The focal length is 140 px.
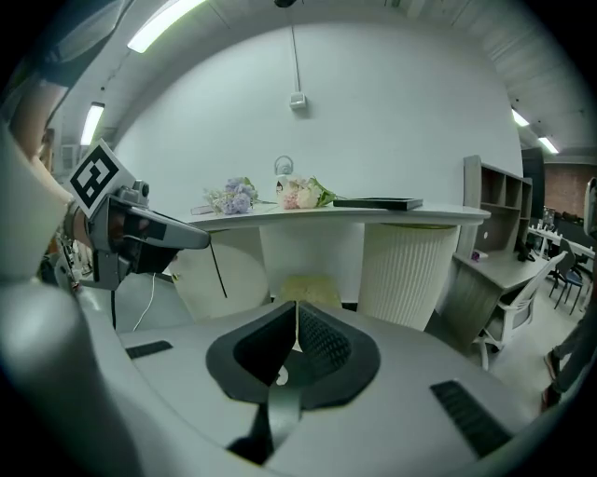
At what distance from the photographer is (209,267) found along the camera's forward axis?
14.71 inches

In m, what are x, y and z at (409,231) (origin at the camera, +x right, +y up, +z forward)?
(0.241, 0.007, 0.264)

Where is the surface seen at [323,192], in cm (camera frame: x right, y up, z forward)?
(5.2, 9.8, 31.3)

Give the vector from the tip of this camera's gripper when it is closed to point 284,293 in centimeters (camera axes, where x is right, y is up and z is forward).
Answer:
(-6.2, -19.1, 44.4)

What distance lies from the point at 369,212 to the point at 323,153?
22.92 inches

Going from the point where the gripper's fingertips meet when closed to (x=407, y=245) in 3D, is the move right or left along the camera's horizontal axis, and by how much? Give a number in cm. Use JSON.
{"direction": "right", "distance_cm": 25.0}

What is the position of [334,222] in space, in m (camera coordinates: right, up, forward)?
(0.057, 0.022, 0.234)

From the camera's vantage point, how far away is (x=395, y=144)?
0.56 meters

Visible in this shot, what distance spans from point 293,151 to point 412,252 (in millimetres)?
696

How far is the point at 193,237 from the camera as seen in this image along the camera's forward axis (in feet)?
0.43

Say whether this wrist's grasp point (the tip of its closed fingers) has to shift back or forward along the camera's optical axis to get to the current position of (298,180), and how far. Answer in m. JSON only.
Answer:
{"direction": "forward", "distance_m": 0.201}

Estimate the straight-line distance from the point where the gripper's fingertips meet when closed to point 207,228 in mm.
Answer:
239

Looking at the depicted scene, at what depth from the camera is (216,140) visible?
0.73 m

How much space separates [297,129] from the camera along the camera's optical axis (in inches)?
25.13

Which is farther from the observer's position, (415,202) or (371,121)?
(371,121)

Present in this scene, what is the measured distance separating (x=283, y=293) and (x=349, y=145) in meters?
0.76

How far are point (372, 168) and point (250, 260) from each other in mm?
708

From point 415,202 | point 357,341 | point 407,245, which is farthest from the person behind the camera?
point 407,245

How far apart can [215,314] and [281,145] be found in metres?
0.83

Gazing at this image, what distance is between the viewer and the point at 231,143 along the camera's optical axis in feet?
2.35

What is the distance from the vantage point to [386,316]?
0.34m

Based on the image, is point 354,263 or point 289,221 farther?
point 354,263

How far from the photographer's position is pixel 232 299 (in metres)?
0.44

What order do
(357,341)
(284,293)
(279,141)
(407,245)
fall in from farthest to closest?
(279,141) > (284,293) > (407,245) > (357,341)

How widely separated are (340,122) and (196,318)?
106.9 cm

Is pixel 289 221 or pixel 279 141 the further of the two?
pixel 279 141

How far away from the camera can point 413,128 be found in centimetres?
51.2
